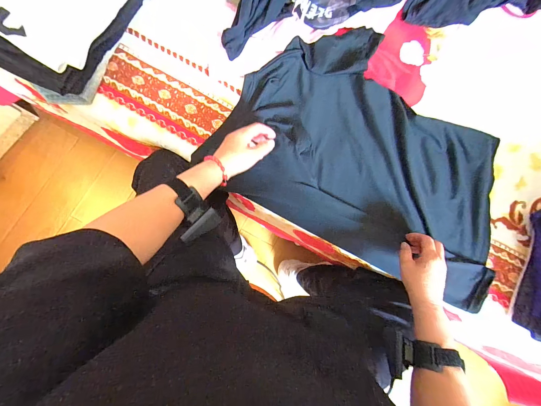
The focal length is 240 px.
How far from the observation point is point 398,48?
595mm

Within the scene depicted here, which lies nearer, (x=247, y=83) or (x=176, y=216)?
(x=176, y=216)

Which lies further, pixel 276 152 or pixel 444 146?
pixel 444 146

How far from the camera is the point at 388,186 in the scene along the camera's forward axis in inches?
20.74

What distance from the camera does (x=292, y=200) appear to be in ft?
1.737

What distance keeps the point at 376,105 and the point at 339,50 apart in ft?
0.492

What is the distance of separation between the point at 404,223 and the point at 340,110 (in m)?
0.286

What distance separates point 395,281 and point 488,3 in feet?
2.270

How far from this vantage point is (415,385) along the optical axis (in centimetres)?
36.4

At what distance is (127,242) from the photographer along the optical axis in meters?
0.284

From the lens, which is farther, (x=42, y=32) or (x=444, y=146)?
(x=444, y=146)

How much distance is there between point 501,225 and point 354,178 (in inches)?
13.12

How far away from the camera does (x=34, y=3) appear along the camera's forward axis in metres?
0.429

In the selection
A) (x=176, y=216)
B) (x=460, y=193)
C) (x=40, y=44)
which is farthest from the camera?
(x=460, y=193)

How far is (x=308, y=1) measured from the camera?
0.527m

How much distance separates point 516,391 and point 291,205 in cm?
88.0

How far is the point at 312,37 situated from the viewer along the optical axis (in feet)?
1.904

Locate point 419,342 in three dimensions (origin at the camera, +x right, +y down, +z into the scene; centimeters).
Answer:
(22.8, 21.2, 37.3)

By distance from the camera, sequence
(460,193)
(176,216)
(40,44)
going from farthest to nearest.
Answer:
(460,193) → (40,44) → (176,216)

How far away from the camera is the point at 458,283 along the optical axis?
52.6 centimetres

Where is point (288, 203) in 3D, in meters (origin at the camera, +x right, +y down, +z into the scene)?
(0.039, 0.000, 0.531)

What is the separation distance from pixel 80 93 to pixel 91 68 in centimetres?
5.6

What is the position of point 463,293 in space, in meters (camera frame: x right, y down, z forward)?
(0.409, 0.192, 0.516)
